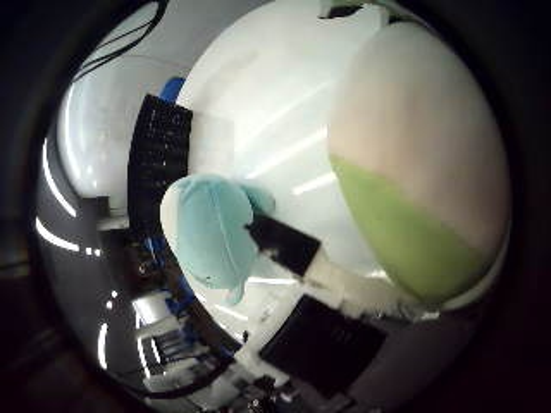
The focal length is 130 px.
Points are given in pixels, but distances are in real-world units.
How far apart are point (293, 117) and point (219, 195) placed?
99mm

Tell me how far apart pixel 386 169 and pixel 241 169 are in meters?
0.148

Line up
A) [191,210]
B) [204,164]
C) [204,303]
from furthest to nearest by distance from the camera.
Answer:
[204,303]
[204,164]
[191,210]

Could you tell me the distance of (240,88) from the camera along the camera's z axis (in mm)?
152

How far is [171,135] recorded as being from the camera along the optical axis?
21.9 centimetres

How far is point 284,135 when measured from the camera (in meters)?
0.118

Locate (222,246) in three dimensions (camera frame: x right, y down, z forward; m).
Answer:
(-0.036, 0.031, 0.085)

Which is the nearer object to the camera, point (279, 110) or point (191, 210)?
point (191, 210)

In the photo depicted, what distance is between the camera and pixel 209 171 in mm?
204

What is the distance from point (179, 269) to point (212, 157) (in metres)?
3.877

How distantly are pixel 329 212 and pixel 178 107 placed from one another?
1.285 feet

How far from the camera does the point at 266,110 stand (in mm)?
128

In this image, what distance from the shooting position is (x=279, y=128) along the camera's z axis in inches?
4.74

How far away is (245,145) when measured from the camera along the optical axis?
150mm

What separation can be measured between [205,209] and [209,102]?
0.267 metres

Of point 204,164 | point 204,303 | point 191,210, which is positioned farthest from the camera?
point 204,303

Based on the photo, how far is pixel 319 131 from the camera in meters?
0.099

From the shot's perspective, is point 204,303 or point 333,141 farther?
point 204,303

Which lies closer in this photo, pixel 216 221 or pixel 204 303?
pixel 216 221

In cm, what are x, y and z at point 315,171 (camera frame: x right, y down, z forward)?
(3.5, -2.7, 10.5)

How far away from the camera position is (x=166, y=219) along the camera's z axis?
0.084 meters

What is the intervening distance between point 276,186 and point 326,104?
0.092m

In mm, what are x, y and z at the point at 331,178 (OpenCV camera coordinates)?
(46, -20, 98)
